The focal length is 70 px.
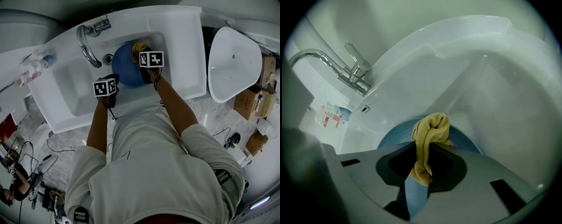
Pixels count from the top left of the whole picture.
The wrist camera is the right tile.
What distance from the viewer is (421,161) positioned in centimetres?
9.3

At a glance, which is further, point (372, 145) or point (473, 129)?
point (372, 145)

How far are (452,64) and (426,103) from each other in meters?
0.08

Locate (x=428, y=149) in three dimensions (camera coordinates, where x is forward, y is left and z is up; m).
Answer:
(0.090, -0.009, -0.058)

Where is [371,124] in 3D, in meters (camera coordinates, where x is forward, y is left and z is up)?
(0.222, 0.202, -0.053)

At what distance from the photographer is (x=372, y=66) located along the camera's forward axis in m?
0.14

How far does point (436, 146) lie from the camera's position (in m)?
0.08

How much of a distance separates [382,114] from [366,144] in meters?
0.26

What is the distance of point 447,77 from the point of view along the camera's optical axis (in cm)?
8.4

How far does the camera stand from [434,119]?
100mm

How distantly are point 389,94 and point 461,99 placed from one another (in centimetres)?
13.6

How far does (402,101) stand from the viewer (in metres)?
0.13

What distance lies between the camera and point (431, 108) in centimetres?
13.1

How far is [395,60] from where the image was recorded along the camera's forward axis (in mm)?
135

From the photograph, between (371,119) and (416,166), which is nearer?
(416,166)

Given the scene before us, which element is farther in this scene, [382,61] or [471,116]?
[382,61]

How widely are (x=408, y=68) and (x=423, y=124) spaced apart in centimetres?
8.5
